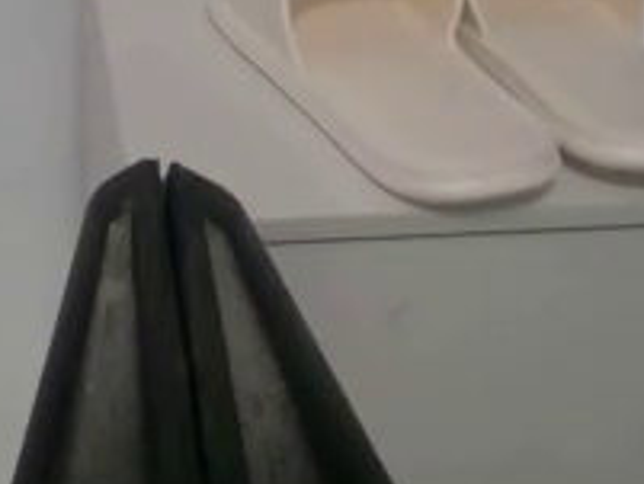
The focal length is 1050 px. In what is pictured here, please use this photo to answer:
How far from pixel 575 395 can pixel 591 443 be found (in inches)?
1.48

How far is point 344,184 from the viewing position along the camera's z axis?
0.400 m

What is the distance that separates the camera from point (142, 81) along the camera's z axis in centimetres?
44.4

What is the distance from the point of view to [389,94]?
0.434m

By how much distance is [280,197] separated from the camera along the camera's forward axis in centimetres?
38.4

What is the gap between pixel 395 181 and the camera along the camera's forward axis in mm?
395

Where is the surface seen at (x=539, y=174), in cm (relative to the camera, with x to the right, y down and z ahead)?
(7.5, -2.4, 40.5)

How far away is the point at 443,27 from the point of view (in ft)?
1.565

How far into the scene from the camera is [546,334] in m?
0.452

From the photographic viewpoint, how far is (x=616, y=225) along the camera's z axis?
427mm

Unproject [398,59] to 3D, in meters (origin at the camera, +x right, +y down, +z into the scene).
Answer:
(0.029, -0.077, 0.456)

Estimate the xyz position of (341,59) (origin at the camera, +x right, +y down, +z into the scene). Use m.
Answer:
(0.005, -0.077, 0.452)

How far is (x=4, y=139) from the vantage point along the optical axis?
0.655m
